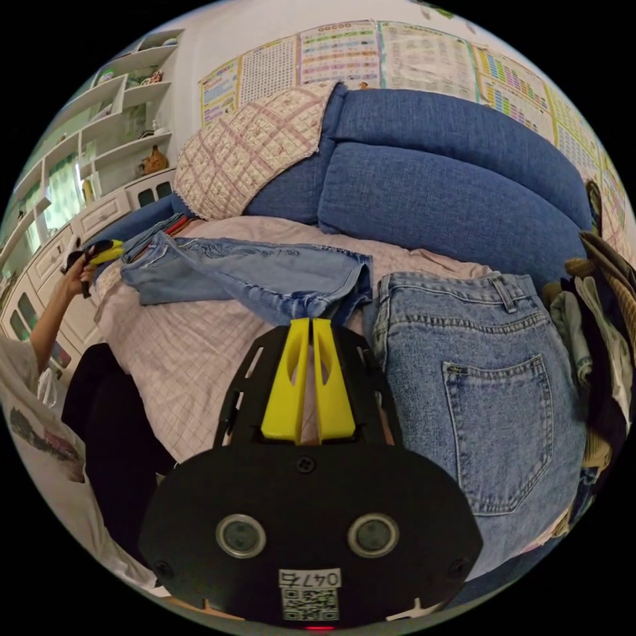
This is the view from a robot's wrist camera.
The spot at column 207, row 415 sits 24.3 cm from the camera.
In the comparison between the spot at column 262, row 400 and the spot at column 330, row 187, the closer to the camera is the spot at column 262, row 400.
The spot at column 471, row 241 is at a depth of 42.4 cm.
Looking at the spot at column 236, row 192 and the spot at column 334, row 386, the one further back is the spot at column 236, row 192.
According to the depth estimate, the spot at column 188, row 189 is 78.0 cm from the camera.
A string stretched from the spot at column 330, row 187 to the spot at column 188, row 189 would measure 92.6 cm.
